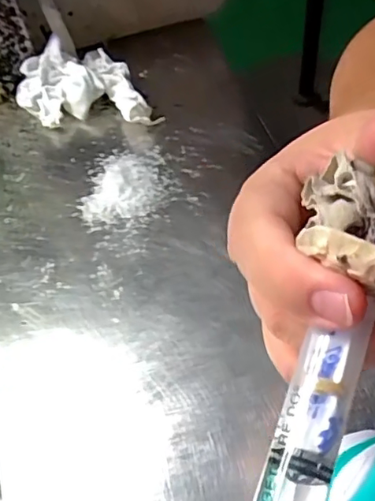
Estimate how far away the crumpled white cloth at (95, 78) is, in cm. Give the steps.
Edges: (16, 103), (145, 99)
Actual size ≈ 10.5 cm
Size in the image = √((145 - 16)² + (103 - 99)²) = 129 px
Focal length ≈ 570 px
Distance = focal length · actual size / size in the image = 570 · 10.5 / 129 = 46.4 cm
